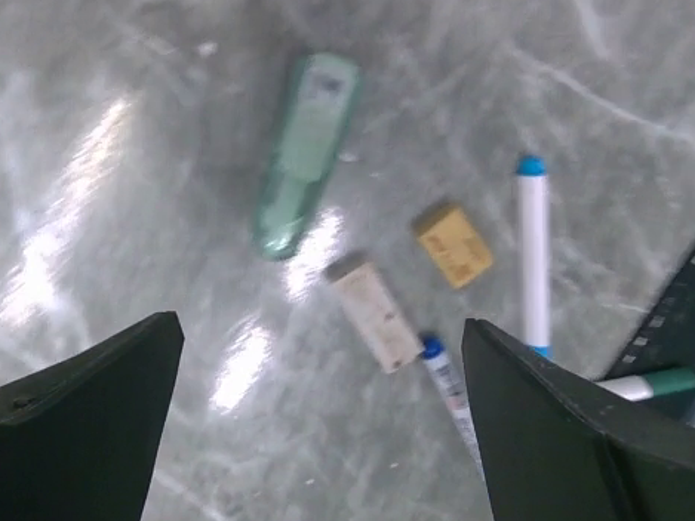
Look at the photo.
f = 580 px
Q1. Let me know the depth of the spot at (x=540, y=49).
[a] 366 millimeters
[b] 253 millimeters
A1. b

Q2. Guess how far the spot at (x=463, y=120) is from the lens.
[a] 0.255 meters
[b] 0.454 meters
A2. a

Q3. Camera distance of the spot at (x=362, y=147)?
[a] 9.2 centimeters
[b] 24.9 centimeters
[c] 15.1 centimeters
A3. b

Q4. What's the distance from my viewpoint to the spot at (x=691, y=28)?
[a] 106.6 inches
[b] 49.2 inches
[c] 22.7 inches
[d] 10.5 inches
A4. d

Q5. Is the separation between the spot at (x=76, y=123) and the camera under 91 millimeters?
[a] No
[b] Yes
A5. a

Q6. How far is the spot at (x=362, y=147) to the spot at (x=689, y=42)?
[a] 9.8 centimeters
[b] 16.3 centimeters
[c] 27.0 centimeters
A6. b

